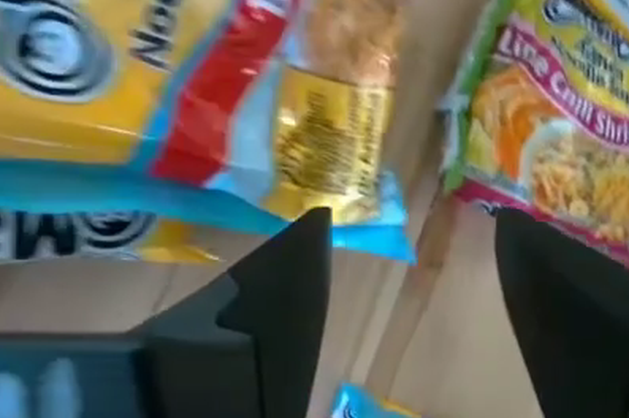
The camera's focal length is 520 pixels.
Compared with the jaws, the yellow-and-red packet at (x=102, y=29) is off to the left.
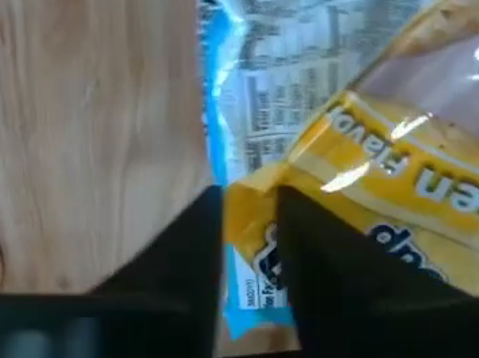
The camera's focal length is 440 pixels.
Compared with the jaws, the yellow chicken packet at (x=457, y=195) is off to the right.
